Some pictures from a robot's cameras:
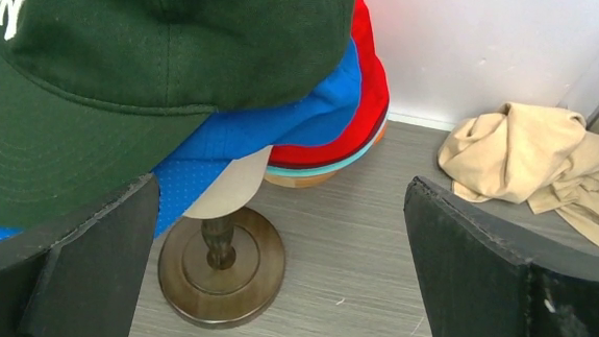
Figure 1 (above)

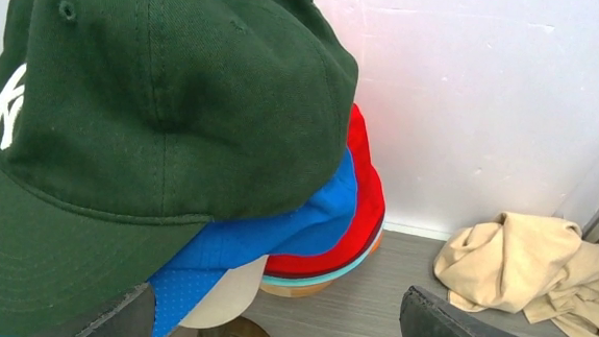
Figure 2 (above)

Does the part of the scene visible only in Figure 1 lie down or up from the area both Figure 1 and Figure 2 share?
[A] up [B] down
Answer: [B]
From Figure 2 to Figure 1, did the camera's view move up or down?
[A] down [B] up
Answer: [A]
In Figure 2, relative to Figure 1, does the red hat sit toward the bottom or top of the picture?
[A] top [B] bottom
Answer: [B]
